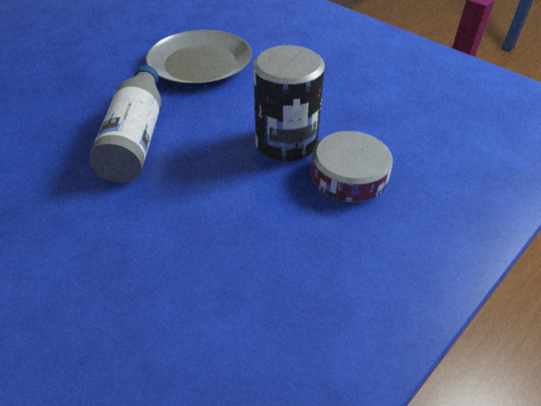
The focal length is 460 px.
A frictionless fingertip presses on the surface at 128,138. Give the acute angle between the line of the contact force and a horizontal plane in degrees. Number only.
54
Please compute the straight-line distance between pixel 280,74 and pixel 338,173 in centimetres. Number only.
11.5
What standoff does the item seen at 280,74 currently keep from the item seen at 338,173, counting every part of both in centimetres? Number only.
1.0
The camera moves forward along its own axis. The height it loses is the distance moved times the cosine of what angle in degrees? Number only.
44
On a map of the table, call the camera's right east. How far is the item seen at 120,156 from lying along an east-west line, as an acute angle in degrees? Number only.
90
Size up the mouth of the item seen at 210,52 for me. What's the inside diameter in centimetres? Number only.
14.9
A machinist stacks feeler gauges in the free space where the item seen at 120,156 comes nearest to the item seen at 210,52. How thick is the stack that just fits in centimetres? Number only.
1.2
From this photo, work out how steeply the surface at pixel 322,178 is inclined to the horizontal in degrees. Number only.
89
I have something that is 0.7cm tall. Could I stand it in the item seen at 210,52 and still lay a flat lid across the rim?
yep
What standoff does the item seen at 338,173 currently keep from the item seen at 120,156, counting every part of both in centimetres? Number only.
18.2
